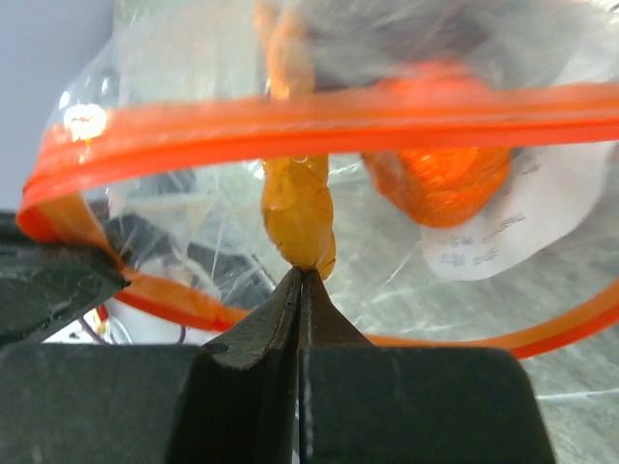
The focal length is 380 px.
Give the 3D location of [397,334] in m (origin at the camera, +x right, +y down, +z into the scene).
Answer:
(0.060, 0.079, 0.284)

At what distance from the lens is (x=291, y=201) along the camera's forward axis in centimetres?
12.6

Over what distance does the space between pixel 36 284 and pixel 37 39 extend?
58.1 centimetres

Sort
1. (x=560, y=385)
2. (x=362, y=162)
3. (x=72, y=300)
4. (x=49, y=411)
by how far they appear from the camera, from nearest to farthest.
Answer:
(x=49, y=411) → (x=72, y=300) → (x=560, y=385) → (x=362, y=162)

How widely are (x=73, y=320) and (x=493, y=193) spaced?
0.592 ft

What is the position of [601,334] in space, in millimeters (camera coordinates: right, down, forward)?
(144, 53, 191)

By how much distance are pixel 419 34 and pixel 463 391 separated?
0.227m

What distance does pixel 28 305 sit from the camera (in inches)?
3.24

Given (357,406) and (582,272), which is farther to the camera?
(582,272)

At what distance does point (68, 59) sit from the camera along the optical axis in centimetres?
53.8

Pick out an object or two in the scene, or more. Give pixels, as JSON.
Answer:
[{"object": "orange-red zipper", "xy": [319, 118]}]

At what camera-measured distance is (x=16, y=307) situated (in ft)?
0.268

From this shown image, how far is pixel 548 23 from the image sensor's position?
177 mm

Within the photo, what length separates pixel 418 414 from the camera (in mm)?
30

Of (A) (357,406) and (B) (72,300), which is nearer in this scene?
(A) (357,406)

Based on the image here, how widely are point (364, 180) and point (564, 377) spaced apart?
16.9cm

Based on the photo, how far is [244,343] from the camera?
77mm

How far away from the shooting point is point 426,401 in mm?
31
